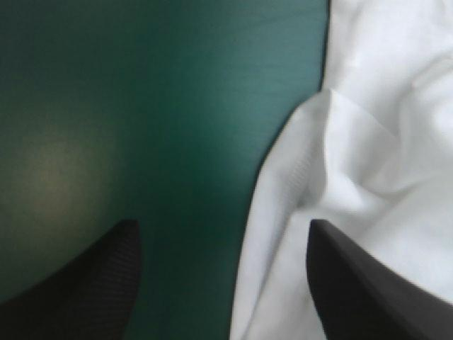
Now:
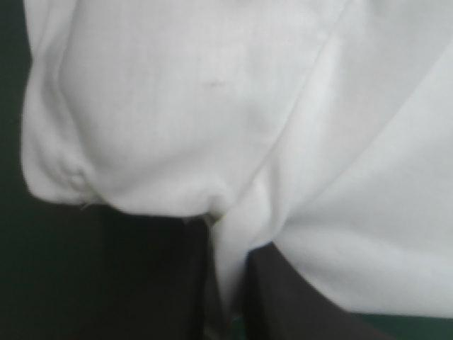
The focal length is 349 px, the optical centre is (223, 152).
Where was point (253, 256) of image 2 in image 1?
on the gripper
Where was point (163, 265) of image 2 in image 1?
on the gripper
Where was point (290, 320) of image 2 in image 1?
on the gripper
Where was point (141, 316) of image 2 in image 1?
on the gripper
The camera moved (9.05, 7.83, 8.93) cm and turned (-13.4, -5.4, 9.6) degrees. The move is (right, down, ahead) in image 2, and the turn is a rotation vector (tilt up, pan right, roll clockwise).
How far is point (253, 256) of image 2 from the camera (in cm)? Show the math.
Match in image 1: it moves with the camera, so can't triangulate
Depth by eye ≈ 9.3 cm
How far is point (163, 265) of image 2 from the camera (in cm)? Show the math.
Match in image 1: it moves with the camera, so can't triangulate
Depth by eye ≈ 8.7 cm
